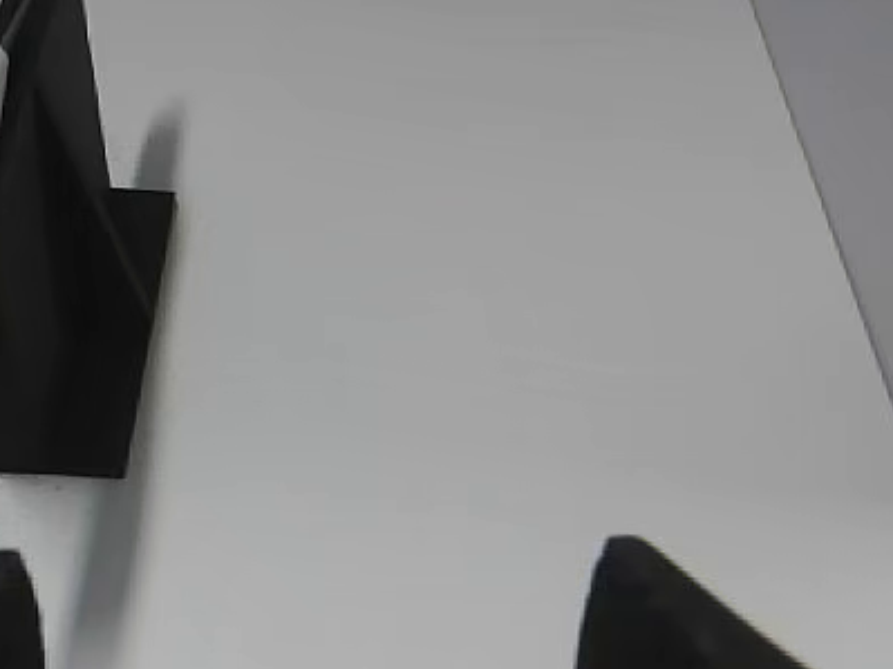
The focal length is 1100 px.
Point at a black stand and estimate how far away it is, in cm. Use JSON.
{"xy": [48, 289], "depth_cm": 39.0}
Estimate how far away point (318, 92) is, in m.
0.552
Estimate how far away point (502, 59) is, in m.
0.576
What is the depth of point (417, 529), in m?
0.401
